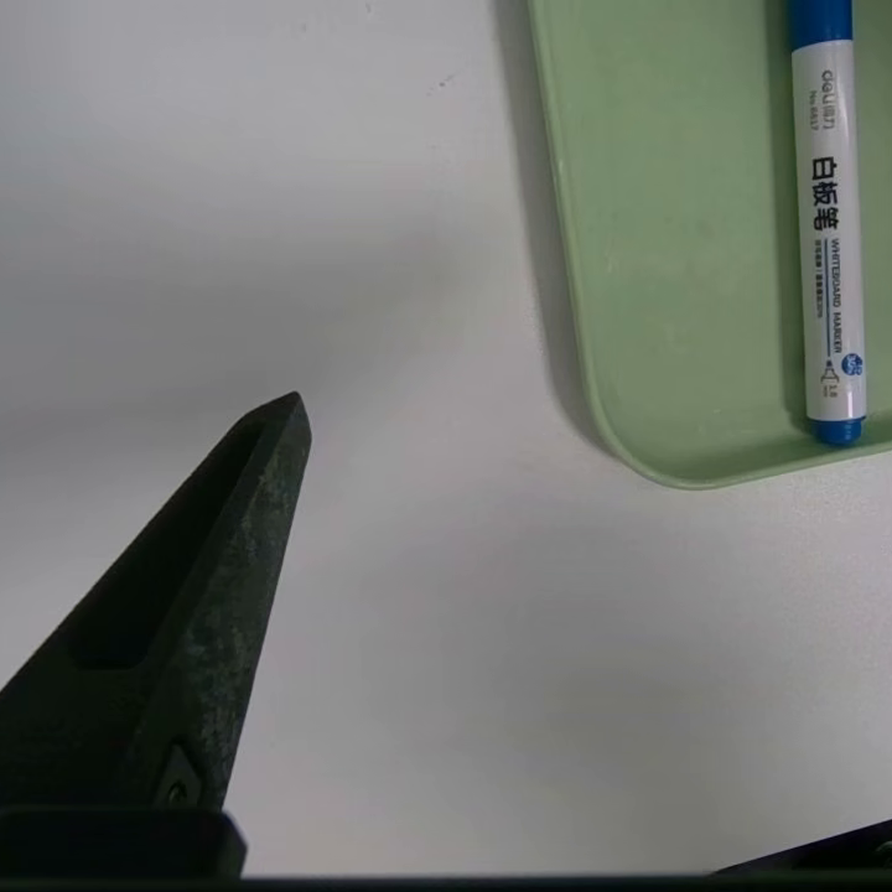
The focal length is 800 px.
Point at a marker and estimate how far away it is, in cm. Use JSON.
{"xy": [826, 382], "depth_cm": 22.3}
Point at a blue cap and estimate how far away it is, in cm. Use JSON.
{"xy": [833, 431], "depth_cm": 22.7}
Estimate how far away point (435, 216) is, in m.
0.209
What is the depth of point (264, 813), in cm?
23.5
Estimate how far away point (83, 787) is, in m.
0.063
